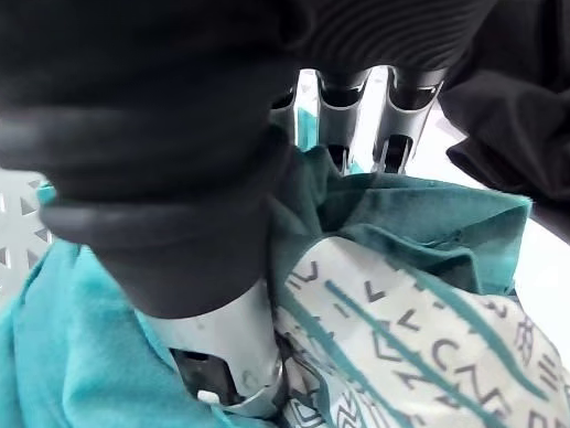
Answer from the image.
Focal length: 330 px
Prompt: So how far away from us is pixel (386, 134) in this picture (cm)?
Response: 12.5 centimetres.

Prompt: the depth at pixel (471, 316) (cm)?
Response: 6.9 centimetres.

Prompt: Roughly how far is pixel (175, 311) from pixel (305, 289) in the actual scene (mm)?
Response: 28 millimetres.

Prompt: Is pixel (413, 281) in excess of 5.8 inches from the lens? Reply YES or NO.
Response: NO.

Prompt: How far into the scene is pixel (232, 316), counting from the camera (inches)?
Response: 2.7 inches.

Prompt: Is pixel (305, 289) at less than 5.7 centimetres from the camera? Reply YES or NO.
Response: NO.

